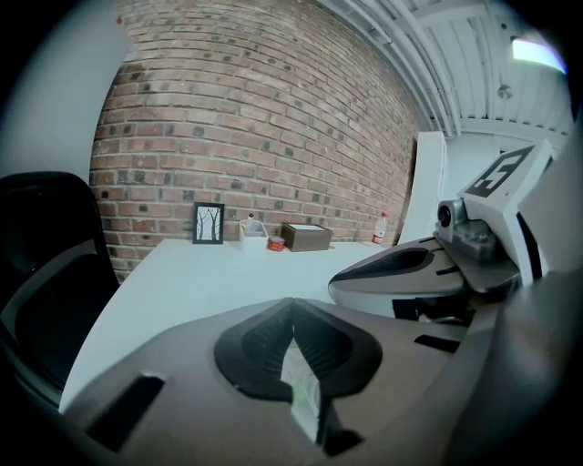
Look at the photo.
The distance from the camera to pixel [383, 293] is 7.3 centimeters.
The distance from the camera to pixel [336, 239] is 82.2 centimeters.
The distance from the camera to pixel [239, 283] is 30.4 centimeters.
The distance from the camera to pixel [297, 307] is 9.6 centimeters.
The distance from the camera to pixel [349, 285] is 9.9 centimeters.
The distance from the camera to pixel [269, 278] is 35.1 centimeters.
